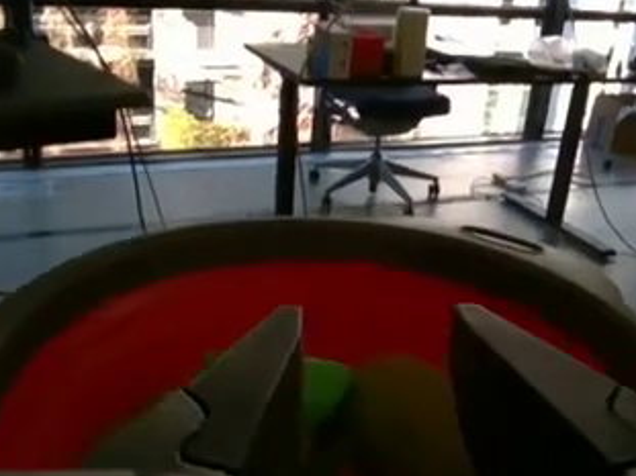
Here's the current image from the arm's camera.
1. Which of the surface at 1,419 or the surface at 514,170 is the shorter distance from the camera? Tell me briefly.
The surface at 1,419 is nearer the lens.
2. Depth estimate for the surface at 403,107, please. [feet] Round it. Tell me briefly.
Approximately 9 feet.
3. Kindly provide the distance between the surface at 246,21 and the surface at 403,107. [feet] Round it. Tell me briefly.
roughly 4 feet
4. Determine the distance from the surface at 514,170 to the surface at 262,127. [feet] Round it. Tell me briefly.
Approximately 5 feet.
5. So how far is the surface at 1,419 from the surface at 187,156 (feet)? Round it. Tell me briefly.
Roughly 12 feet.
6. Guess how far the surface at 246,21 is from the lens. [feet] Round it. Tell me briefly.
I'd estimate 11 feet.
